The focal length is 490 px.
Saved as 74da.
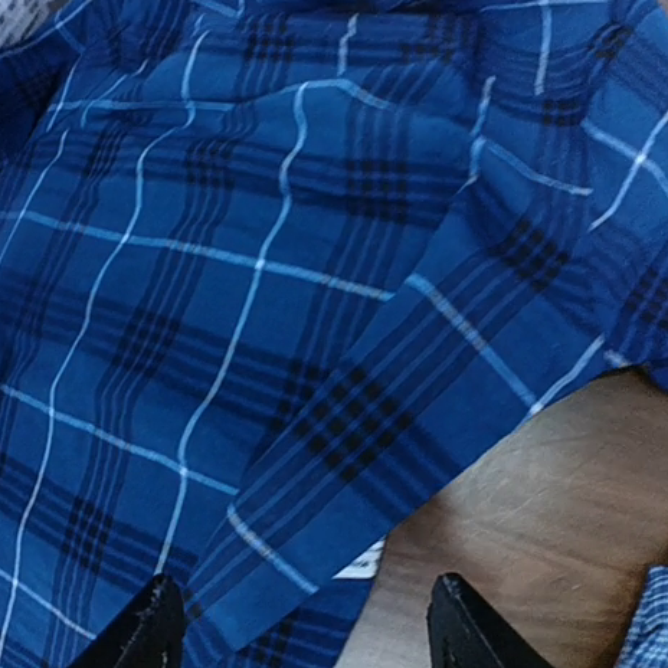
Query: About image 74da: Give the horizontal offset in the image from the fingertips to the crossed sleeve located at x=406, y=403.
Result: right by 4.2 centimeters
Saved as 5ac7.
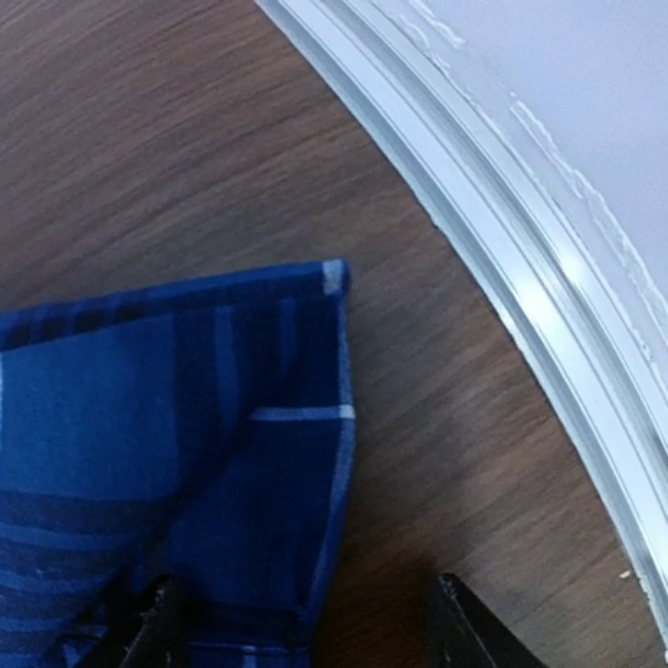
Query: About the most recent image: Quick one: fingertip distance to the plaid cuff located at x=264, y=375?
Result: approximately 5.0 centimeters
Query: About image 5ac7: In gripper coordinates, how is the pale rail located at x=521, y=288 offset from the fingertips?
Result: right by 5.0 centimeters, then up by 5.6 centimeters, then forward by 3.9 centimeters
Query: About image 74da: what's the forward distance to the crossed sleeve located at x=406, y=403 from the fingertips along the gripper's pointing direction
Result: approximately 10.7 centimeters
